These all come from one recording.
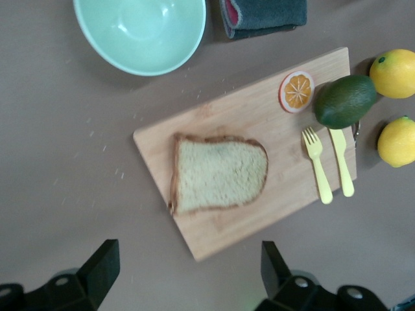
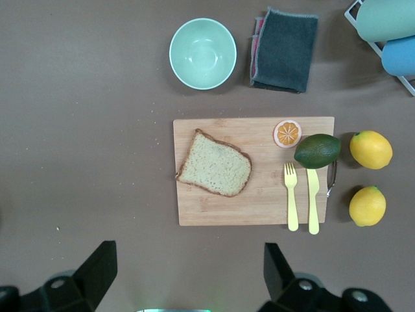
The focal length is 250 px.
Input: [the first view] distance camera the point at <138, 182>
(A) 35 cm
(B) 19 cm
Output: A
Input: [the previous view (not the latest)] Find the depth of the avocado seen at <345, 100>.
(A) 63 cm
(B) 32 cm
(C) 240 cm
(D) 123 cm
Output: B
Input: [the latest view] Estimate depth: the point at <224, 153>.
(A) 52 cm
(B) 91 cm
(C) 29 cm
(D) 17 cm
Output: A
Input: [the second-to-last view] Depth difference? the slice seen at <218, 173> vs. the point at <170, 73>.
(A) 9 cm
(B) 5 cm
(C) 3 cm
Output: B
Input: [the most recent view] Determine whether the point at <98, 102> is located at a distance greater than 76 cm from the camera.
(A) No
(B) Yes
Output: A
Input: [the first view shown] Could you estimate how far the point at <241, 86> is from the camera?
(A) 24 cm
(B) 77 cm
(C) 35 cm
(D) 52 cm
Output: C
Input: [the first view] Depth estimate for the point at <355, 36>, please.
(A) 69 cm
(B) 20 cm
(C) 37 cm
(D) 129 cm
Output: C
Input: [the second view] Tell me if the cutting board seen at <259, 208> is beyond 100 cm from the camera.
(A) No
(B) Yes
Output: A
